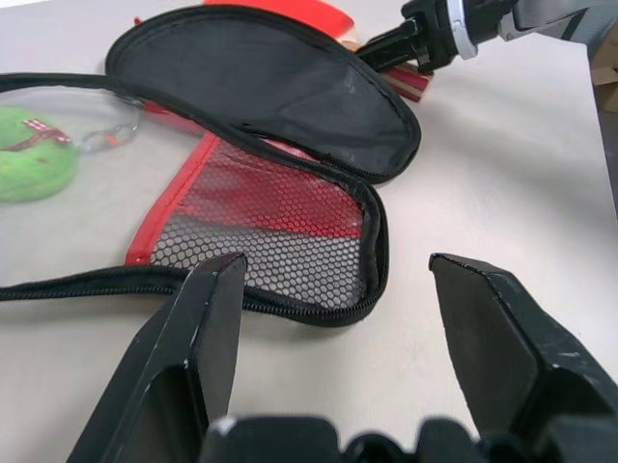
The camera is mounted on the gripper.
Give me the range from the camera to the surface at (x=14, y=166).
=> 19.8 centimeters
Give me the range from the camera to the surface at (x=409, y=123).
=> 30.0 centimeters
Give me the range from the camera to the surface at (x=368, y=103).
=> 30.8 centimeters
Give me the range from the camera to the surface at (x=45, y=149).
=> 21.4 centimeters
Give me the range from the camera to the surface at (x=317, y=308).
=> 17.1 centimeters
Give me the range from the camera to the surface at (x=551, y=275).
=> 21.9 centimeters
